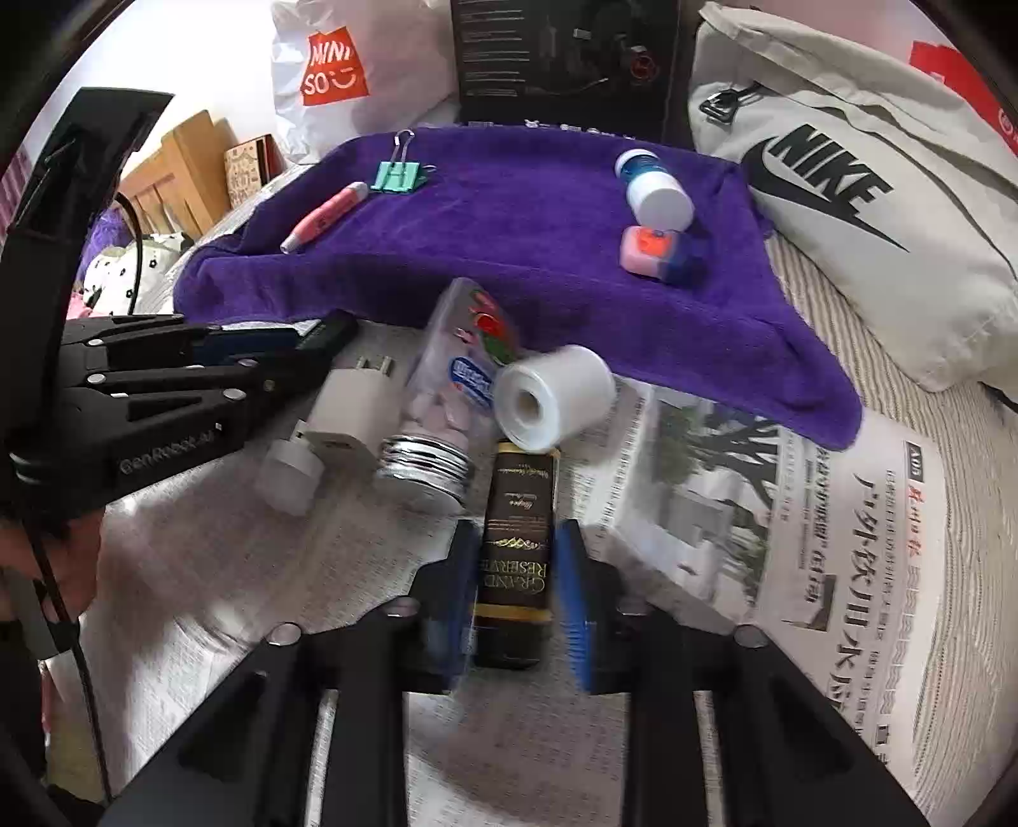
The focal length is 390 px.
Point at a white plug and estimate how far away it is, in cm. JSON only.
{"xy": [355, 411], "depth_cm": 12.6}
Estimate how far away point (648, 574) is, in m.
0.119
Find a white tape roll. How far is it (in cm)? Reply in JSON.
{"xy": [549, 397], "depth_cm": 11.8}
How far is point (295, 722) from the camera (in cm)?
4.6
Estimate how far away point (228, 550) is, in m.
0.122
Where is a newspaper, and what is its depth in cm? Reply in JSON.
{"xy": [199, 570], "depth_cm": 11.5}
